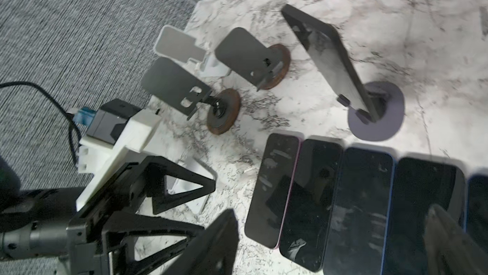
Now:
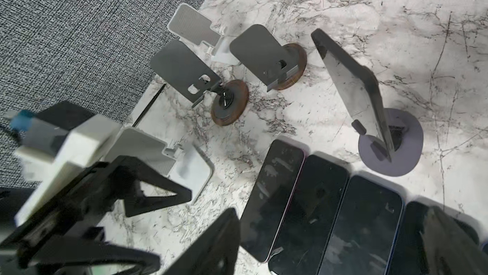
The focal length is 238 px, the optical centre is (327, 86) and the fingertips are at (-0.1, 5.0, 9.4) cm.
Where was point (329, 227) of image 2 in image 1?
[330, 200]
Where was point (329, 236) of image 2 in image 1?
[332, 207]
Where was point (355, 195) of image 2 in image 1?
[351, 165]
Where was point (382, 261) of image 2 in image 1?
[383, 217]
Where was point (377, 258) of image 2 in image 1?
[378, 215]
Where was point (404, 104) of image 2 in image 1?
[383, 75]
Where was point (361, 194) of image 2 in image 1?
[355, 163]
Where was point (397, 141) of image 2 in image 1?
[380, 107]
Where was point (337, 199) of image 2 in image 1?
[335, 172]
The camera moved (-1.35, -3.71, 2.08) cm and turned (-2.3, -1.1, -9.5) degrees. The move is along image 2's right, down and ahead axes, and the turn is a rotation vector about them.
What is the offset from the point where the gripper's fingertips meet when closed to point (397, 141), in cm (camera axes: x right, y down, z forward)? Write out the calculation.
Same point in image 1: (380, 107)
Lens distortion: small, but non-square pixels can throw off triangulation
Depth ≈ 30.1 cm
Right of the camera ≈ 8.8 cm
Down from the camera ≈ 6.4 cm
From the fingertips = (right, down, depth) − fingertips = (8.8, 6.4, 30.1) − (-0.1, 5.0, 9.4) = (8.9, 1.4, 20.7) cm
Is that point where the fingertips would close? no
